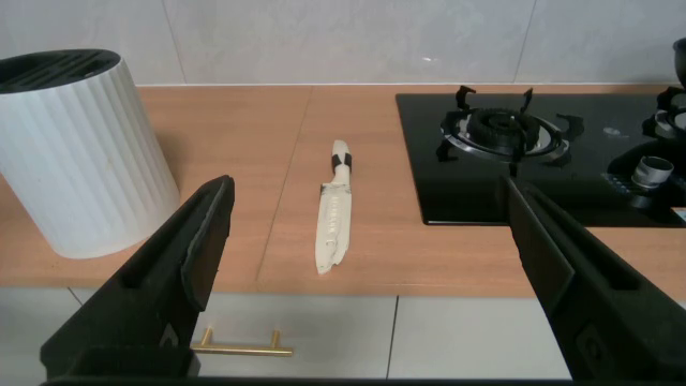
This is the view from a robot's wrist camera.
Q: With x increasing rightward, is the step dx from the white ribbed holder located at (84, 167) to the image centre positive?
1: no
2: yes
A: 2
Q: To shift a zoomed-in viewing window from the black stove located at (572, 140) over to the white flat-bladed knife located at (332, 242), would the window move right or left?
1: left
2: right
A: 1
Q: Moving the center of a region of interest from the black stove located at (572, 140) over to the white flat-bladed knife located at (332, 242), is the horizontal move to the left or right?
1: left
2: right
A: 1
